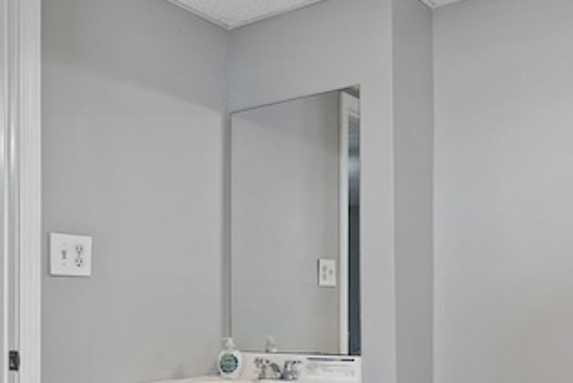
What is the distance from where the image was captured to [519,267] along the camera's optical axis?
99.1 inches

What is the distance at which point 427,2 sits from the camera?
2.77 metres

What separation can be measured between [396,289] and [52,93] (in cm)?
126

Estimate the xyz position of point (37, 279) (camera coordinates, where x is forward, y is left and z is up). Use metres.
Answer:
(2.06, 0.72, -0.26)

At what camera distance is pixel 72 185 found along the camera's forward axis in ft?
7.33

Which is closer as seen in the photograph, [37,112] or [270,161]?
[37,112]

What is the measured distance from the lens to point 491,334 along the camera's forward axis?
8.33 ft

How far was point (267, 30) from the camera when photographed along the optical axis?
9.37ft

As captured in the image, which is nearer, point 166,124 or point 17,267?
point 17,267

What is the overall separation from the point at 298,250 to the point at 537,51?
1.08 meters

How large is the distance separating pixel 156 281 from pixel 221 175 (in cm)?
56

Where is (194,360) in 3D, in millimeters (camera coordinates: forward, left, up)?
(2618, 341, -623)

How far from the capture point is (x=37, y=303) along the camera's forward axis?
2.05 m

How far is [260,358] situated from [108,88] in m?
1.11

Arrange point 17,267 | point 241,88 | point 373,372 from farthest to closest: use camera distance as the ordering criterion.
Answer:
point 241,88
point 373,372
point 17,267

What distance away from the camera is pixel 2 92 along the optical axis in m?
2.11

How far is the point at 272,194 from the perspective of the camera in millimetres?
2813

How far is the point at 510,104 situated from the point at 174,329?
4.68 ft

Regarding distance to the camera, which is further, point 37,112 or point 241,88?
point 241,88

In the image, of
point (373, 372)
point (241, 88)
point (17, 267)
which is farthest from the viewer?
point (241, 88)

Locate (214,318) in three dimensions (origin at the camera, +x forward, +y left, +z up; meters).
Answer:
(2.74, 0.28, -0.49)

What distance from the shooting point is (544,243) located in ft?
8.14

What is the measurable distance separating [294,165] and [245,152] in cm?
22
